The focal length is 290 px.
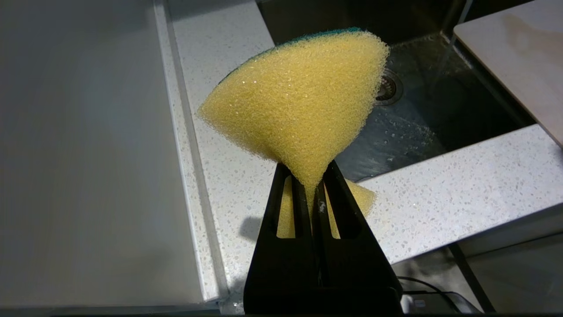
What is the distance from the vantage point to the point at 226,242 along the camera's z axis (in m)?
0.325

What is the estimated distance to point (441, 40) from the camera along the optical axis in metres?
0.748

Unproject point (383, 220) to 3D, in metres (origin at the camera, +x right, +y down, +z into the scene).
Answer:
(0.114, 0.066, 0.326)

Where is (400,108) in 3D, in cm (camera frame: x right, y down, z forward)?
(26.9, -12.6, 66.2)

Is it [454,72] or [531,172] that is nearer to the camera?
[531,172]

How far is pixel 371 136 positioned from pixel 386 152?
49 mm

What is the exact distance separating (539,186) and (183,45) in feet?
1.757

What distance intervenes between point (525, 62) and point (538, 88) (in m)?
0.050

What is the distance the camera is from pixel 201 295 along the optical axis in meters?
0.258

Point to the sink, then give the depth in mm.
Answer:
(440,119), 639 mm

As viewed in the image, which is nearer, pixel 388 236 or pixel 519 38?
pixel 388 236

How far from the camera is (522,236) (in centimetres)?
71.9

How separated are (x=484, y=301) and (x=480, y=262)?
0.462ft

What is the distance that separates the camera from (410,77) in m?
0.698

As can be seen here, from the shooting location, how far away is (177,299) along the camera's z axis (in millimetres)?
213

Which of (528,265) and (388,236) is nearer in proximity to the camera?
(388,236)

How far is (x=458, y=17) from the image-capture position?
2.108 feet

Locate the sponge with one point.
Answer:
[298,109]

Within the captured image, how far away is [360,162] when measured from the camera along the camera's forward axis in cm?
59.9
